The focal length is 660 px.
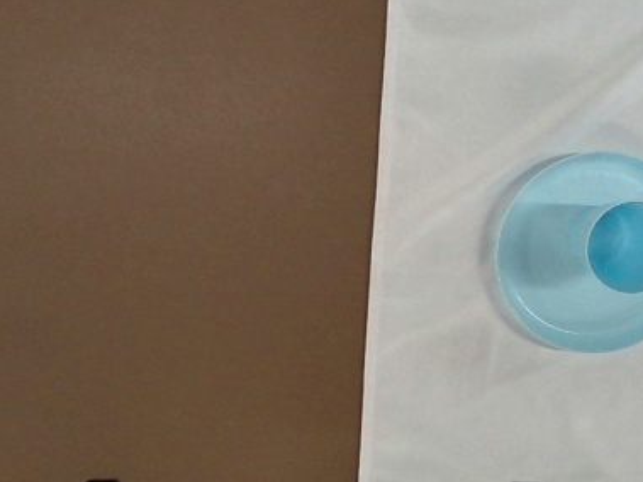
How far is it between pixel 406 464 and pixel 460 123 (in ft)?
1.091

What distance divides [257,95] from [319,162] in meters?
0.082

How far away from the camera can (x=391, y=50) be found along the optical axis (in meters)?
0.591

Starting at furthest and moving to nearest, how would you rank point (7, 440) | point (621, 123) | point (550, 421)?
point (7, 440)
point (550, 421)
point (621, 123)

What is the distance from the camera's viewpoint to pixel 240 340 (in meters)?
0.636

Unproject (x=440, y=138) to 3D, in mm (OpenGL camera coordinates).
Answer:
(108, 93, -596)

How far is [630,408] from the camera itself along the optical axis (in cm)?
61.1

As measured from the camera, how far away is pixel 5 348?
0.657 meters

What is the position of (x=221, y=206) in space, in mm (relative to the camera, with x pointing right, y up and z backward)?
(-92, 32, -621)

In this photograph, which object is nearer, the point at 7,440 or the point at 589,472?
the point at 589,472

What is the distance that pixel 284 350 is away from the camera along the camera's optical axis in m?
0.633

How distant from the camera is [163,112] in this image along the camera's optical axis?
616 millimetres

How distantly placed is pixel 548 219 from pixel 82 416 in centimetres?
49.1

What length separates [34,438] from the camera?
0.667 m

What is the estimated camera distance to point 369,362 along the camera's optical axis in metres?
0.627

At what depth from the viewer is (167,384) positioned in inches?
25.50

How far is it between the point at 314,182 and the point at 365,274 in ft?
0.320

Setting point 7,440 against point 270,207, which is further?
point 7,440

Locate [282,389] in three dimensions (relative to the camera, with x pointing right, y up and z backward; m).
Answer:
(-0.037, -0.145, -0.638)

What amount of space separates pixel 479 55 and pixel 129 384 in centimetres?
45.4

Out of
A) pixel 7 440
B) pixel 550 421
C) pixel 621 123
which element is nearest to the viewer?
pixel 621 123

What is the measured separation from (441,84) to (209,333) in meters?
0.319

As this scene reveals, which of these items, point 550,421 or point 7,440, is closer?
point 550,421
